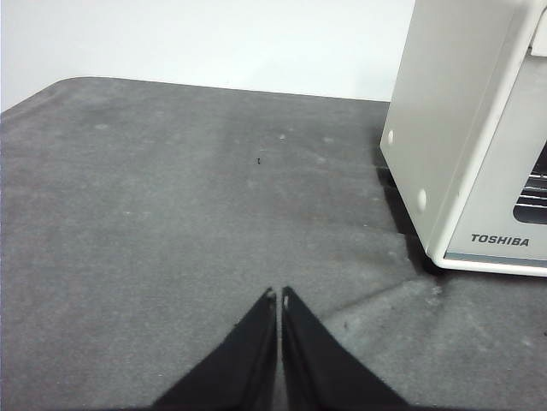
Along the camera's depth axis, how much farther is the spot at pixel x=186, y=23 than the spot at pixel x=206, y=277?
Looks like 33.8 cm.

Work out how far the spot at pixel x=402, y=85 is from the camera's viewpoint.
38.8 cm, roughly.

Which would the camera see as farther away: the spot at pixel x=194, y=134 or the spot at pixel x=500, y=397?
It would be the spot at pixel x=194, y=134.

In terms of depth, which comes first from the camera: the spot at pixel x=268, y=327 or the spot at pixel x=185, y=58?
The spot at pixel x=268, y=327 is in front.

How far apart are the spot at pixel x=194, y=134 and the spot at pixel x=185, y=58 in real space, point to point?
roughly 21.9 cm

